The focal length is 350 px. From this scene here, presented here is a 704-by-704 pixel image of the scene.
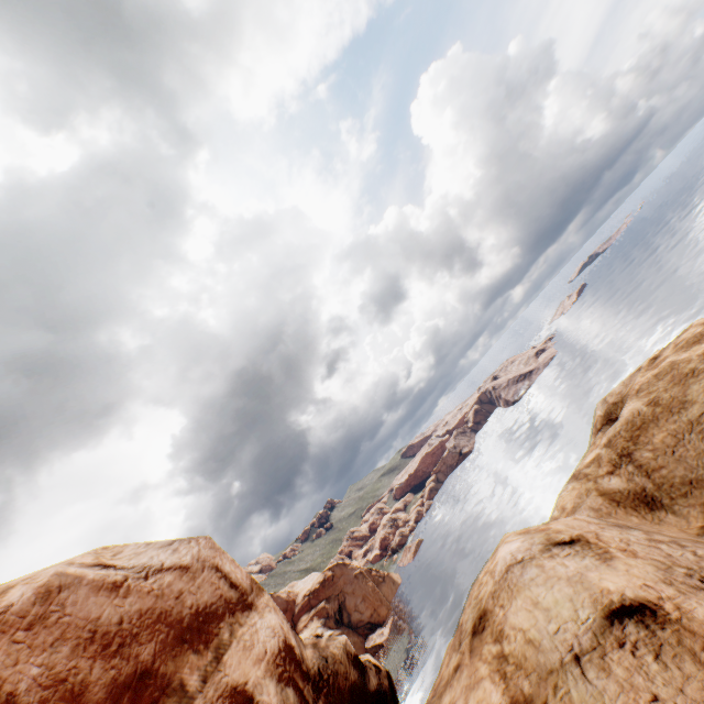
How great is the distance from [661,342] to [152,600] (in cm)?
9854

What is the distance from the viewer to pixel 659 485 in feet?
13.0

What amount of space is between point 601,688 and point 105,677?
321 centimetres

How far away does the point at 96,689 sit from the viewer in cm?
241

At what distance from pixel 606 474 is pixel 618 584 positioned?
2.59 metres

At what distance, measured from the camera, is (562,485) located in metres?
67.0

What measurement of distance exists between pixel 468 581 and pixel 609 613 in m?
85.2

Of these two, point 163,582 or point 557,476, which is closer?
point 163,582

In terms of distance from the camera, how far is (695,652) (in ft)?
6.16

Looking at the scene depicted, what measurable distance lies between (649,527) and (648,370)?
2.83 meters

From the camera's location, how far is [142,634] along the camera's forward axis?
2.82 m

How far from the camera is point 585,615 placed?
2.40 meters

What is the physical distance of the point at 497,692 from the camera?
7.92 ft

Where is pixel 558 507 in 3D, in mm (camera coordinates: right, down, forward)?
(3003, 2266, 5125)

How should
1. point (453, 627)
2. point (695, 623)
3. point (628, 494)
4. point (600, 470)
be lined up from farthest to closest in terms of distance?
point (453, 627) > point (600, 470) > point (628, 494) > point (695, 623)

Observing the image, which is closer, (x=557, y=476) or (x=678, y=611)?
(x=678, y=611)

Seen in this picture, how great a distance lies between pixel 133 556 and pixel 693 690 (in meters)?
4.50

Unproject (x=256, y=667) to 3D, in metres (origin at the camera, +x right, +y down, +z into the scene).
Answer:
(-0.81, 2.68, 2.99)

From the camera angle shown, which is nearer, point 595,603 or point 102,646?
point 595,603

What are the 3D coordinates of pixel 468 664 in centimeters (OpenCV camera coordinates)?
(95, 255, 287)

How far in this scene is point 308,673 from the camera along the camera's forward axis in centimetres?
336

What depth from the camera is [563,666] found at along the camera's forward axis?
2.22 m

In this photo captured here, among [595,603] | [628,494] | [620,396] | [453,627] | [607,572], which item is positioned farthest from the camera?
[453,627]
